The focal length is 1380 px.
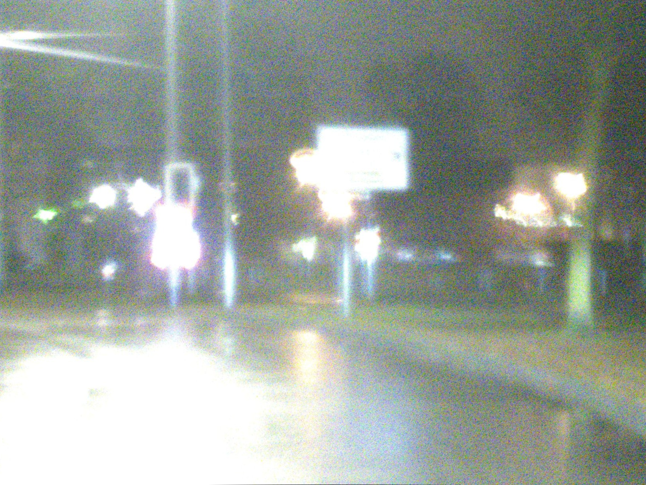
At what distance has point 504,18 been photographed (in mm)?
21191

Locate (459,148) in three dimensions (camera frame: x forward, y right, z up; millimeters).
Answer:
(24916, 2458, 1670)

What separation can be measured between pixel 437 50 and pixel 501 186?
2663 millimetres

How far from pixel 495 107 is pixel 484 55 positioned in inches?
123

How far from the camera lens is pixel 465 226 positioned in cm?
2469

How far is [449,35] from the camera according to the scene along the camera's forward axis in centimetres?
2450

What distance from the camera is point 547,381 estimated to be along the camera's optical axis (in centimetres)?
1420

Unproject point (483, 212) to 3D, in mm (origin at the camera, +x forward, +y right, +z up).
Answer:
(24517, 2854, 521)

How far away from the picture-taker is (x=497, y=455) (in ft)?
32.6

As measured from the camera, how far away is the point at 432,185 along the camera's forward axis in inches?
978

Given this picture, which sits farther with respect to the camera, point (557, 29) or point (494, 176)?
point (494, 176)

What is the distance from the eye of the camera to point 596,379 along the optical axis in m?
14.4

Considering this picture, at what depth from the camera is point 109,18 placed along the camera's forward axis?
48.2 metres

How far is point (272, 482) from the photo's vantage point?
864 cm

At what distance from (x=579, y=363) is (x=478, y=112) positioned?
9074mm

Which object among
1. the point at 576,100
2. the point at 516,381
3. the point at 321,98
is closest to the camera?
the point at 516,381

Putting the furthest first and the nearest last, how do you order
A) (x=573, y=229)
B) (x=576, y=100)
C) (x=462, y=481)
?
(x=576, y=100), (x=573, y=229), (x=462, y=481)

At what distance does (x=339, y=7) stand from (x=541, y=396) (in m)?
12.3

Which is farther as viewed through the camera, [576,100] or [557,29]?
[576,100]

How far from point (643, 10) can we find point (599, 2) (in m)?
3.62

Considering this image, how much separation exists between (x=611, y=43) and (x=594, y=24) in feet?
1.91

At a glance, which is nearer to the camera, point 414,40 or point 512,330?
point 512,330

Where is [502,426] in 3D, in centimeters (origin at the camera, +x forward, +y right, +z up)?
(1150, 149, -152)
